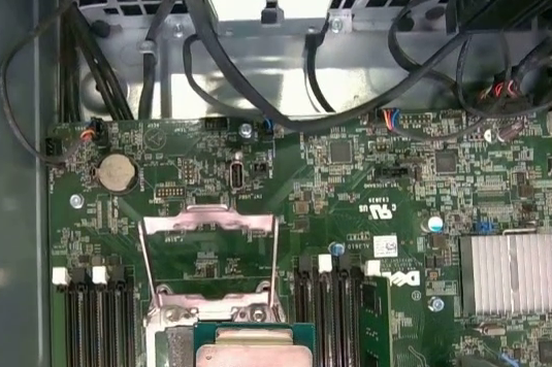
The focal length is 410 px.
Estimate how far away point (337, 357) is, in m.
0.219
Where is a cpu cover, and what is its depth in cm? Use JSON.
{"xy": [208, 220], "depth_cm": 22.4}
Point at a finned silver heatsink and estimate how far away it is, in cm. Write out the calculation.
Pixel: (508, 274)
Edges: (507, 235), (510, 314)
Size in the image = √((510 - 507)² + (314 - 235)²) = 79 px
Real size ≈ 4.1 cm
Depth = focal length · real size / size in the image = 410 · 4.1 / 79 = 21.3 cm
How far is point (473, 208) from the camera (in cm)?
22.4
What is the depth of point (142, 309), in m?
0.223
